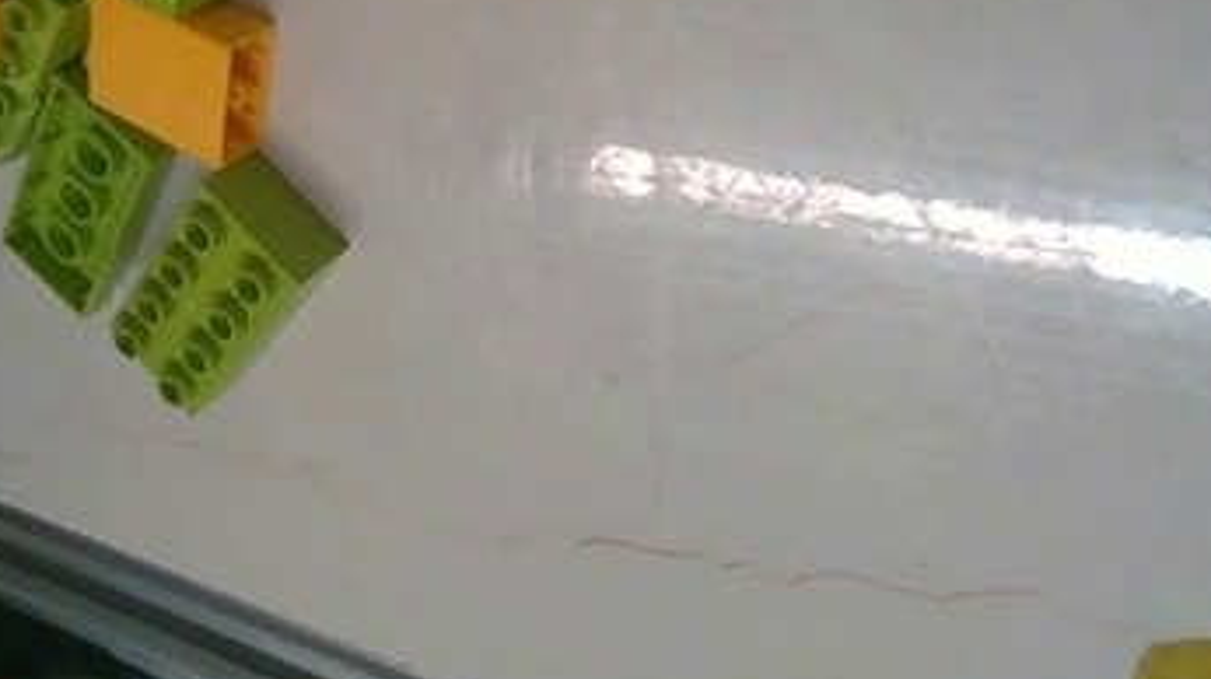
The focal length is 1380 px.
Q: If one sentence says the orange-yellow brick seen at (x=187, y=78) is not left of centre and another says the orange-yellow brick seen at (x=187, y=78) is not right of centre, which sentence is correct, the first or the second?
A: the second
Q: Pushing the lime green brick seen at (x=250, y=250) leftward: does that bring it nearer the image centre?
A: no
